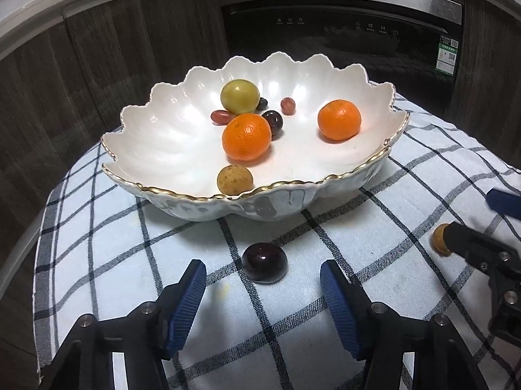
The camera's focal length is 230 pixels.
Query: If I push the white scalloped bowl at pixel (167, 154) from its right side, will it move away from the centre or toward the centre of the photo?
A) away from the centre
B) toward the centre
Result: A)
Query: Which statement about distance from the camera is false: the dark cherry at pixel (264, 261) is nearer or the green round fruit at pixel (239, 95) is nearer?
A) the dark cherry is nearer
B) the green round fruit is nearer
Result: B)
